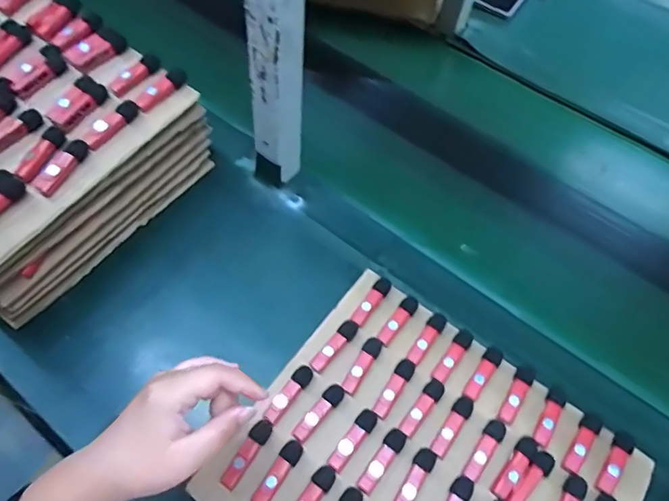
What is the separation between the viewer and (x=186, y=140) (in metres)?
0.60

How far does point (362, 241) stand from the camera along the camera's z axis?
0.63 metres

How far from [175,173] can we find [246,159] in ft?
0.35

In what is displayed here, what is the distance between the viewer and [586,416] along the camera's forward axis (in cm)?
51.1

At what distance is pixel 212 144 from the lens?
25.57 inches

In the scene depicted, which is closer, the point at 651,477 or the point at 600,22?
the point at 651,477

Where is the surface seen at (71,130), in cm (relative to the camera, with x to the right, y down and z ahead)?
(-28.0, -12.8, 53.4)

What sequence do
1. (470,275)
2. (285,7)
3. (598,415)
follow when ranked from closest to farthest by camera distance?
(285,7) → (598,415) → (470,275)

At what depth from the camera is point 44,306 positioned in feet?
1.82

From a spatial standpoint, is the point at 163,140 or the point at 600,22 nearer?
the point at 163,140

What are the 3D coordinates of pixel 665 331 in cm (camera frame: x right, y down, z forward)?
(44.4, 10.8, 67.3)

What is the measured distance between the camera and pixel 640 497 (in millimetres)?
479

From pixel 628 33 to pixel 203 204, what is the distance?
89.7 cm

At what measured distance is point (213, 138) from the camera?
0.65 m

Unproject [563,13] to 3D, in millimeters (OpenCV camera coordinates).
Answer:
(440, -455, 964)

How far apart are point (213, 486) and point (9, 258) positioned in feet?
0.94

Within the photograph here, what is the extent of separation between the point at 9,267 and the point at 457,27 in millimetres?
751

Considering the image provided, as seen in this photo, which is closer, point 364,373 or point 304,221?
point 364,373

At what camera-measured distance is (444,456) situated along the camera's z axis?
19.19 inches

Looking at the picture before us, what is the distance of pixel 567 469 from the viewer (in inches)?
19.06

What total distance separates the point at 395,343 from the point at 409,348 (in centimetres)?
1.6

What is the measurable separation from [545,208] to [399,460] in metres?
0.56

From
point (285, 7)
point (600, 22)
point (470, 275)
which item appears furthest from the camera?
point (600, 22)
